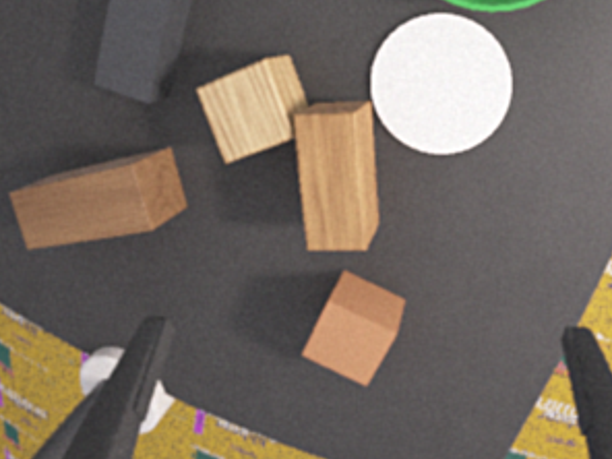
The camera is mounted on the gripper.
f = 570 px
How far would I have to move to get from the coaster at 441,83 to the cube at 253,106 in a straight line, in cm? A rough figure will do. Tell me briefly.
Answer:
The Euclidean distance from the coaster at 441,83 to the cube at 253,106 measures 12 cm.
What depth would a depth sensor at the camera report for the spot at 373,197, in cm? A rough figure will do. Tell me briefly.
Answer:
In camera coordinates, the spot at 373,197 has a depth of 39 cm.
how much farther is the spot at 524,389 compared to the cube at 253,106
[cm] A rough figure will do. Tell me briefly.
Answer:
With the cube at 253,106 set to zero depth, the spot at 524,389 sits at 7 cm.
